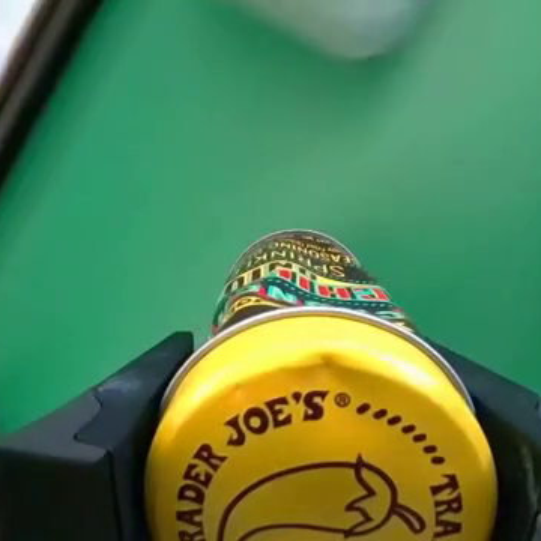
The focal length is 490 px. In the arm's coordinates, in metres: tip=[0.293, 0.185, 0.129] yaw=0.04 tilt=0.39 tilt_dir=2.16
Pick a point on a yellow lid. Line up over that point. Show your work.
Yellow lid: pixel (322, 436)
Where the gripper would land: (297, 360)
Error right in the image ≈ 0.009 m
Error up in the image ≈ 0.000 m
Image right, in the arm's axes = (cos(yaw), sin(yaw)) = (cos(0.04), sin(0.04)) = (0.999, 0.040)
Image up, in the arm's axes = (-sin(yaw), cos(yaw)) = (-0.040, 0.999)
Move = error right * image right + error up * image up = 0.009 * (0.999, 0.040) + 0.000 * (-0.040, 0.999) = (0.009, 0.000) m
Target = tip + move = (0.293, 0.185) + (0.009, 0.000) = (0.302, 0.185) m
Length of the move = sqrt(0.009^2 + 0.000^2) = 0.009 m
Lined up before moving (within 0.02 m)? 0.009 < 0.02, so yes
